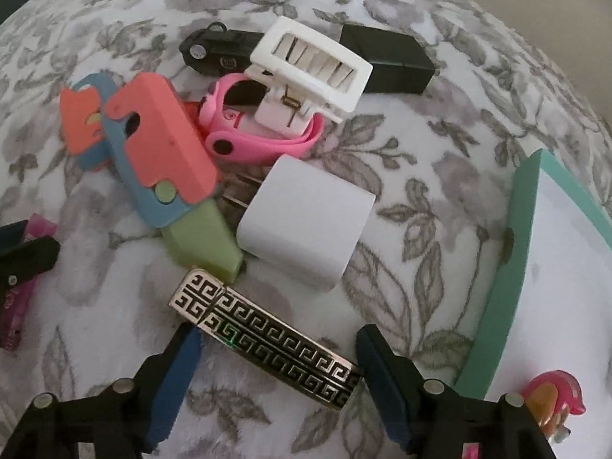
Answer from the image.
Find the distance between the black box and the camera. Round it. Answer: That's 5 inches.
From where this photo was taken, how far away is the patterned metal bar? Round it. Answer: The patterned metal bar sits about 4 inches away.
